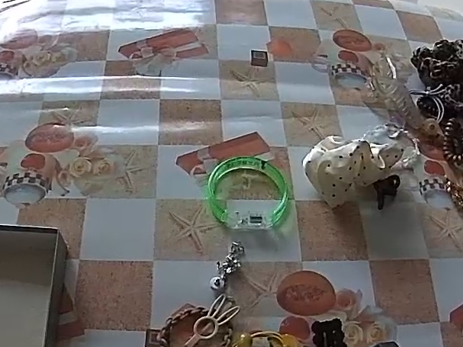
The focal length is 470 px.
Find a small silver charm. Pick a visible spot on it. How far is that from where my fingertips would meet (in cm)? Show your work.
Where the fingertips would meet: pixel (160, 331), depth ≈ 13.1 cm
Small silver charm: pixel (234, 257), depth ≈ 41.6 cm
Ahead = object depth − fingertip depth = 41.6 − 13.1 = 28.5 cm
Right of the fingertips ≈ 6.5 cm
Down from the fingertips ≈ 0.9 cm
Total distance = √(ahead² + right² + down²) = √(28.5² + 6.5² + 0.9²) = 29.2 cm
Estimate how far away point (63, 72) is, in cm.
54.6
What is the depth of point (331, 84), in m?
0.525
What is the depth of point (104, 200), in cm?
45.4
